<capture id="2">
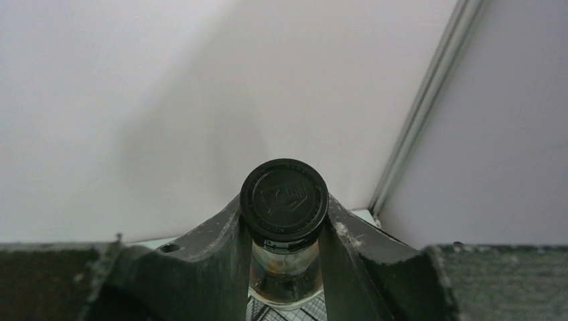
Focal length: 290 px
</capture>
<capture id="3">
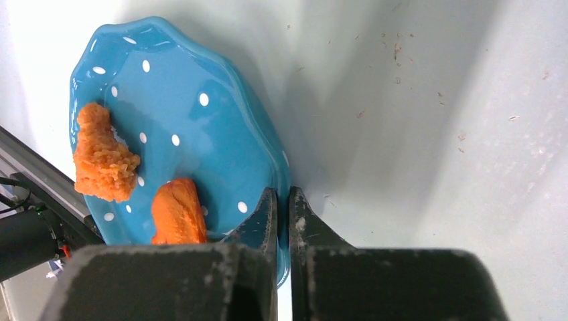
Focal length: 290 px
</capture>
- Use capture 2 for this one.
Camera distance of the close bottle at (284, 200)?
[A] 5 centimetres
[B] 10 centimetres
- [B]
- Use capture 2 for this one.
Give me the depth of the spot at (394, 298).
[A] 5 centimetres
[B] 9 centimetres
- [A]
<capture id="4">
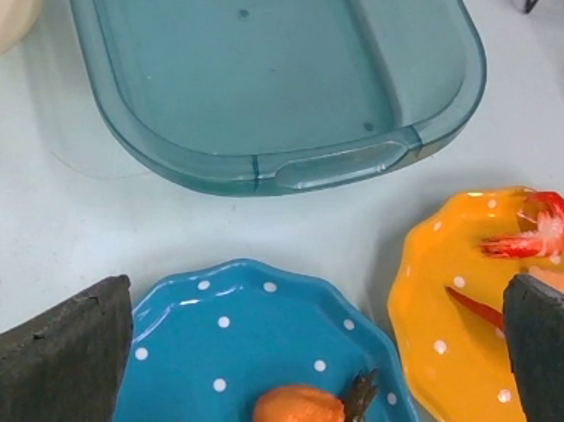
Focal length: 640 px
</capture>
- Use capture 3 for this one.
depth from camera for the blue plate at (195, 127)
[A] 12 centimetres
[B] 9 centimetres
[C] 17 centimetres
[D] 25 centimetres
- [C]
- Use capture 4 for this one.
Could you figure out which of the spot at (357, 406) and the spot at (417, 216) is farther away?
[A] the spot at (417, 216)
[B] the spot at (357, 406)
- [A]
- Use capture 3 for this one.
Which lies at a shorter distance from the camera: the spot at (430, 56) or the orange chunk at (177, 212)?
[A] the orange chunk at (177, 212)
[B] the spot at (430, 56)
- [B]
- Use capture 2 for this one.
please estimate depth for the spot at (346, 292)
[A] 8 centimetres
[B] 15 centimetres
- [A]
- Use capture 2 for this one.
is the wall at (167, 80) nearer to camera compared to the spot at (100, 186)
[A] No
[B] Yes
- [B]
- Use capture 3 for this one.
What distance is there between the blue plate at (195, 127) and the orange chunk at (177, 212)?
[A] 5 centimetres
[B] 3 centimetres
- [A]
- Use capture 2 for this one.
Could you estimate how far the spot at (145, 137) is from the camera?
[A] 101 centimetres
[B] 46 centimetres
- [B]
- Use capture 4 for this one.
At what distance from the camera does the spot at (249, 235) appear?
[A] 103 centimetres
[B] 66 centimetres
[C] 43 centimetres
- [C]
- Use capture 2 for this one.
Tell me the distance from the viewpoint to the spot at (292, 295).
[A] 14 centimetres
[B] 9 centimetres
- [A]
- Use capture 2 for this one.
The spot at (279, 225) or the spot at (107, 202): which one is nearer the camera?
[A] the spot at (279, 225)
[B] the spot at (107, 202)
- [A]
